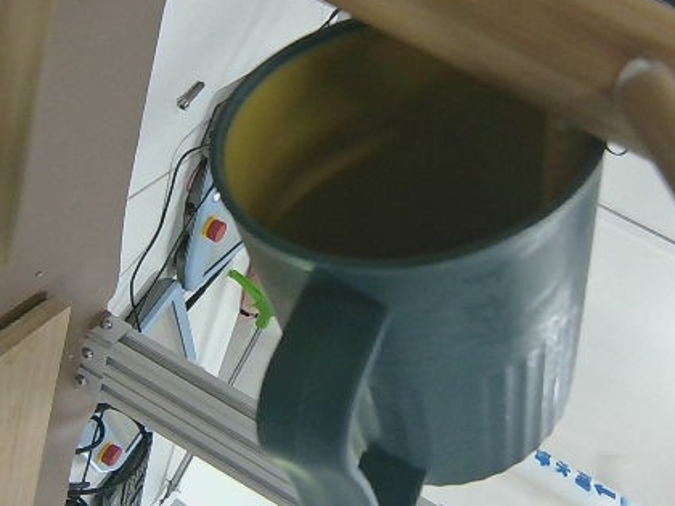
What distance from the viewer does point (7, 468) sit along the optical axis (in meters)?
0.550

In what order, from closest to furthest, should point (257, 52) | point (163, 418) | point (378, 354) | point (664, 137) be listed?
point (664, 137), point (378, 354), point (163, 418), point (257, 52)

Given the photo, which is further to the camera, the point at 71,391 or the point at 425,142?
the point at 71,391

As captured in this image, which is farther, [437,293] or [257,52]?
[257,52]

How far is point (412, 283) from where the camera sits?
0.121 meters

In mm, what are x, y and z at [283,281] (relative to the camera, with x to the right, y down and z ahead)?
(-10, 5, 134)

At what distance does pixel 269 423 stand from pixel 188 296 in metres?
1.041

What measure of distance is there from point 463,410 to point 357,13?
0.259 feet

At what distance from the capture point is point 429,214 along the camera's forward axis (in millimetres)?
179

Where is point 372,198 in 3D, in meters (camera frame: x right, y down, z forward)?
(0.008, -0.013, 0.180)

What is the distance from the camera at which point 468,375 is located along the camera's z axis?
0.138m

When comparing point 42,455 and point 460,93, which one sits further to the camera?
point 42,455

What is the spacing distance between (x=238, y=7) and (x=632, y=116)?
74.8cm

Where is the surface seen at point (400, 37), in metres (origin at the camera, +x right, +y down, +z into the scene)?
(0.012, -0.040, 0.138)

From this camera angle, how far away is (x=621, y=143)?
0.129 m

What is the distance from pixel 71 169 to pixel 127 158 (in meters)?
0.064

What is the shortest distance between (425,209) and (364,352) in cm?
6.7

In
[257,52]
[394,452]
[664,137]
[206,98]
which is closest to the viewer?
[664,137]

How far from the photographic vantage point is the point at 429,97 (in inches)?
6.54

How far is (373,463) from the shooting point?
0.167 metres

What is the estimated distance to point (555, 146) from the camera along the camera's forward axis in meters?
0.143

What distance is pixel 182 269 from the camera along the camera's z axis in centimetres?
100.8

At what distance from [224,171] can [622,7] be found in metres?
0.080
